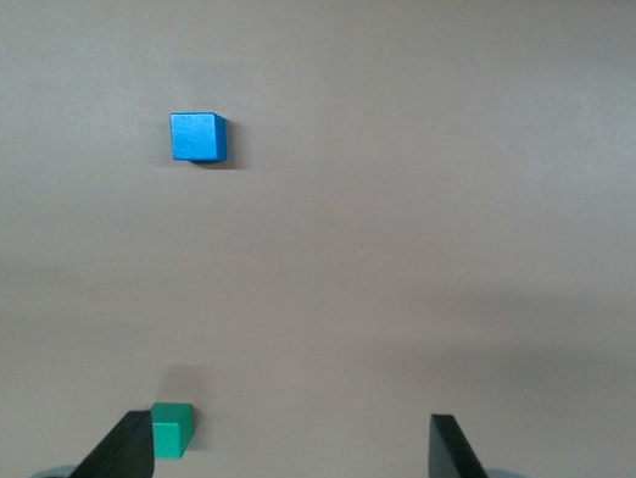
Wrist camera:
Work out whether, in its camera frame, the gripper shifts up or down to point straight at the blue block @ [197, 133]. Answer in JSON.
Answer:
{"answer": "up"}
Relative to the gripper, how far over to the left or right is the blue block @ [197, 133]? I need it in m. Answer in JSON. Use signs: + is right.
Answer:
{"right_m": -0.124}
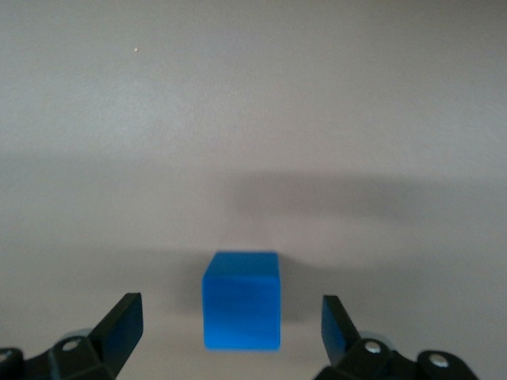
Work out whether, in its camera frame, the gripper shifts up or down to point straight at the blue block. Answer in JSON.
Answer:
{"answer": "down"}
